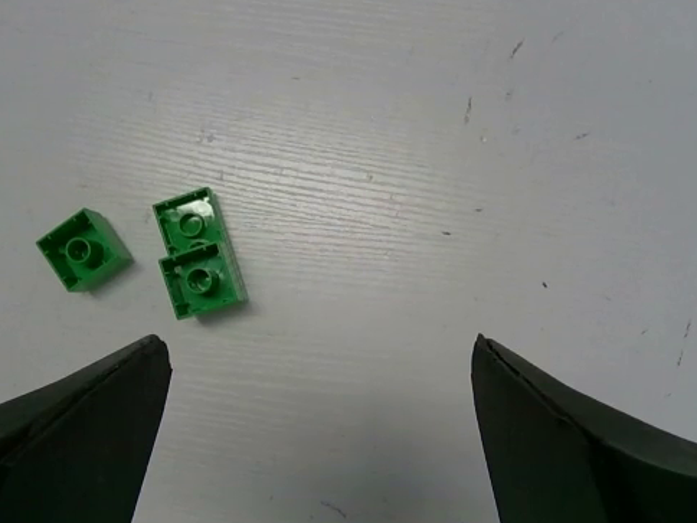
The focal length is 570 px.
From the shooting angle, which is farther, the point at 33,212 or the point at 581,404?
the point at 33,212

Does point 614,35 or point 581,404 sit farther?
point 614,35

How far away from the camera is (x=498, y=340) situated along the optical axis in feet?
1.005

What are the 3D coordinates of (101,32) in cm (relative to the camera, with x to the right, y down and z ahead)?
(-13.8, -12.8, 31.8)

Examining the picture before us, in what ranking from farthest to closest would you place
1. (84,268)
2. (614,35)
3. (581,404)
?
(614,35) → (84,268) → (581,404)

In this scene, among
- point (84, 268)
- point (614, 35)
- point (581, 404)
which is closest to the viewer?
point (581, 404)

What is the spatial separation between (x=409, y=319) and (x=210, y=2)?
208 millimetres

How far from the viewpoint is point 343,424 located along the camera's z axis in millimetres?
303

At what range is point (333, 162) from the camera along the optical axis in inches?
12.32

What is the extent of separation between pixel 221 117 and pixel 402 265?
0.129 m

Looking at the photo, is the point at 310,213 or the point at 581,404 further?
the point at 310,213

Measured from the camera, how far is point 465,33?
12.51 inches

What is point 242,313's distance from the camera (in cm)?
30.8

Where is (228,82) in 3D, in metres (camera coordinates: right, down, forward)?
(-0.067, -0.099, 0.316)

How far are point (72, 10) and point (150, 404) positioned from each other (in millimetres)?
276

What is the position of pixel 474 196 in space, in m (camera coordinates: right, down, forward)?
(0.069, -0.035, 0.312)

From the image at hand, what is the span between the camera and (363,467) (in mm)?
302

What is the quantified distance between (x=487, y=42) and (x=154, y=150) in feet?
0.635

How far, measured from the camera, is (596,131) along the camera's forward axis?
0.314 m

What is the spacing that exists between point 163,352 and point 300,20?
0.232 metres

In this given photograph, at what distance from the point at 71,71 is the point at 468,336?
26.5 cm

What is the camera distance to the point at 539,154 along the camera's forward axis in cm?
31.3

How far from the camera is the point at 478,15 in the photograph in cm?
31.8
